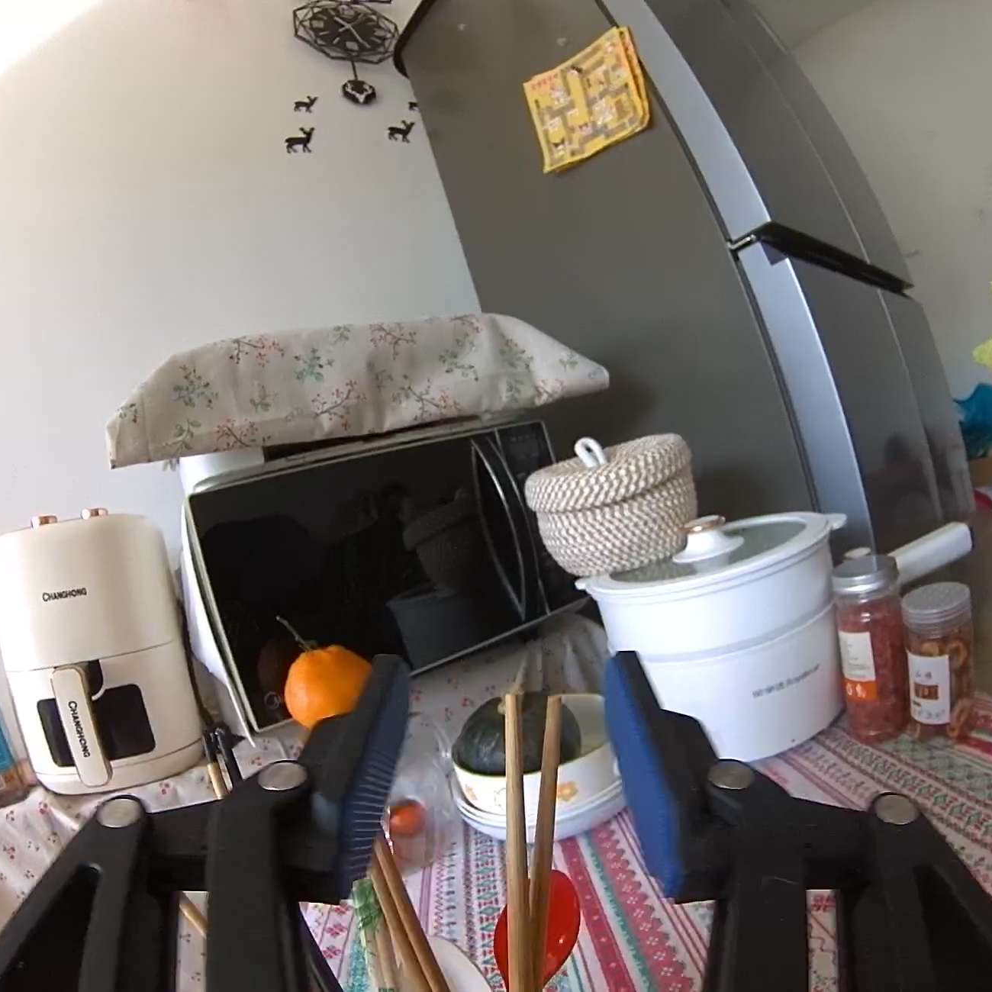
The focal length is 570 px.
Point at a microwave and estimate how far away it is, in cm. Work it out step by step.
Position in the image: (401, 545)
Opposite edges: (334, 444), (419, 672)
Span in pixels = sqrt((419 - 334)^2 + (672 - 444)^2) = 243 px
Actual span: about 26.7 cm
Depth = focal length * actual span / span in pixels = 570 * 26.7 / 243 = 62.6 cm
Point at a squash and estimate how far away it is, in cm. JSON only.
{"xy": [478, 748], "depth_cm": 42.7}
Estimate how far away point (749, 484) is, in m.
0.716
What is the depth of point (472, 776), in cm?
41.0
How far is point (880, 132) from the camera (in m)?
2.070
